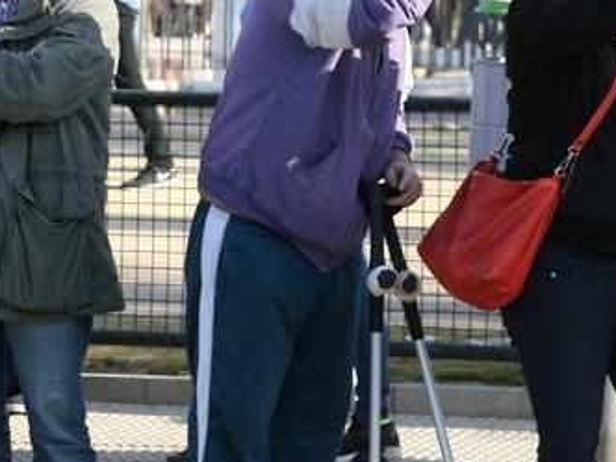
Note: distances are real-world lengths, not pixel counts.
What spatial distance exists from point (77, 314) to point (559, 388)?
147cm

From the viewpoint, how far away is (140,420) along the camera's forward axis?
32.1ft

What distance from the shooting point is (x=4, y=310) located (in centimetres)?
670

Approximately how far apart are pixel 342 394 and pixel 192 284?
1.69ft

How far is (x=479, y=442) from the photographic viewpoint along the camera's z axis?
933 cm

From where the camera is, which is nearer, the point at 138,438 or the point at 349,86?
the point at 349,86

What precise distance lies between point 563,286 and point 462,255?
0.90 feet

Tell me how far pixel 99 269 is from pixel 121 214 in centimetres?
398

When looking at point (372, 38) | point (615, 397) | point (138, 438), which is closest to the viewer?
point (372, 38)

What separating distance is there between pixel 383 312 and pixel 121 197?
4.29 meters

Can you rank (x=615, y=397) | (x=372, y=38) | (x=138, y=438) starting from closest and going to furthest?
(x=372, y=38) < (x=615, y=397) < (x=138, y=438)

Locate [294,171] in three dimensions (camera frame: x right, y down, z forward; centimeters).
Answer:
(-4, -15, 616)

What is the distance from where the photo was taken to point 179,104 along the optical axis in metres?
10.4

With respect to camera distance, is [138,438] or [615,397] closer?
[615,397]

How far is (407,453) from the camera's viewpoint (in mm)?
9092

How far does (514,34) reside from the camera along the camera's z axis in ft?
20.0

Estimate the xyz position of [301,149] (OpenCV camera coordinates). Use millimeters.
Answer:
(-17, -213, 6190)

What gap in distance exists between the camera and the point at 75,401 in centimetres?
685

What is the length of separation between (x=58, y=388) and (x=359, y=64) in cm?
134

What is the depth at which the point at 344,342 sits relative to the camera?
6.51 meters

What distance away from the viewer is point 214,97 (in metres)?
10.1

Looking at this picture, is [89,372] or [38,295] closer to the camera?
[38,295]

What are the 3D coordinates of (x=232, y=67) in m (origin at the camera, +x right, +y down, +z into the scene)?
(-0.20, -0.44, 6.33)
